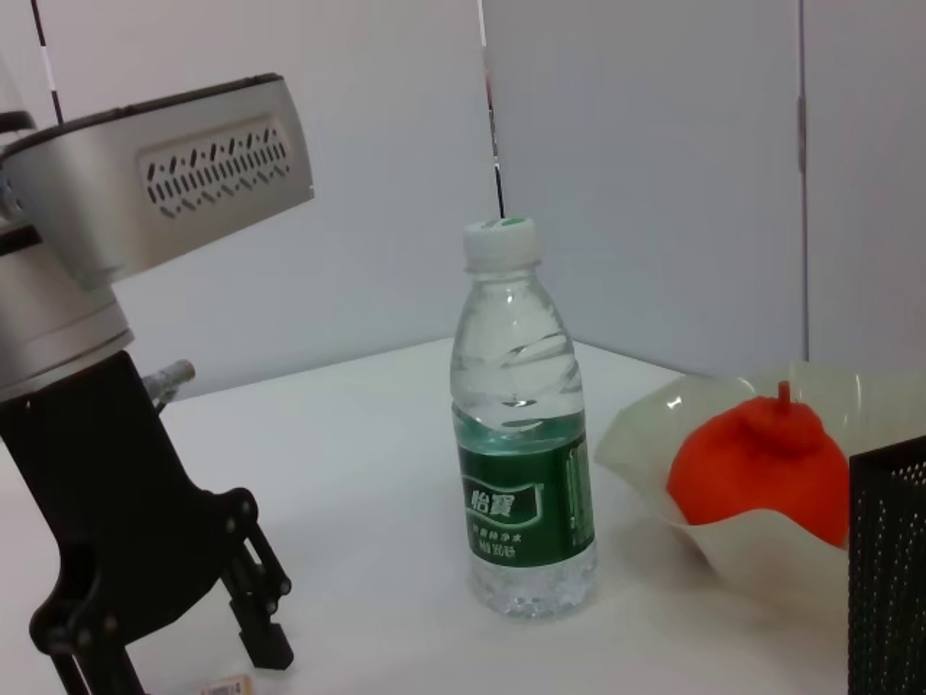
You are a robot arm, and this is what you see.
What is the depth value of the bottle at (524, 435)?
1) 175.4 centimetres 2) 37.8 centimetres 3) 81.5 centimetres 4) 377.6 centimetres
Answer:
2)
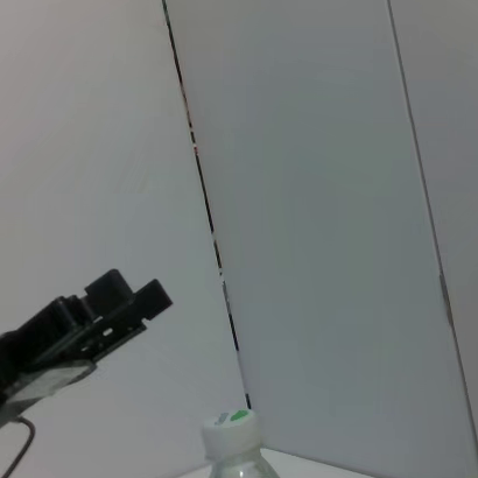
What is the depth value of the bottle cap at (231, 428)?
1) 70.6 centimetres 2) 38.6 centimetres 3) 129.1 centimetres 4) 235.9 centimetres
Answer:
2)
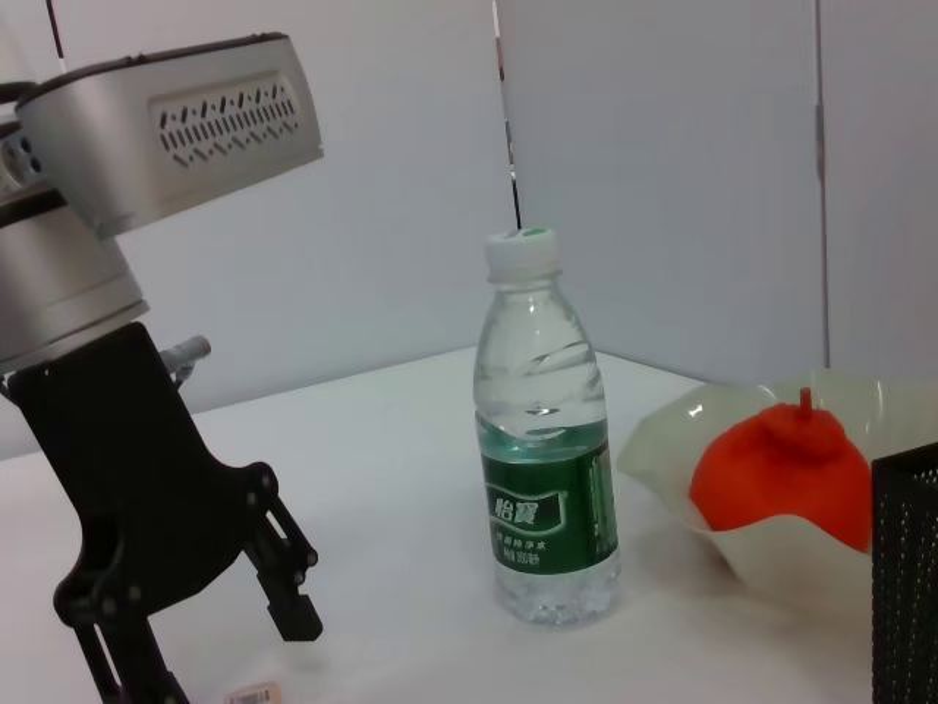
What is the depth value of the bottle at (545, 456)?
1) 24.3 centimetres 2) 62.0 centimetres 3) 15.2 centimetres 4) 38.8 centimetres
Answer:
4)
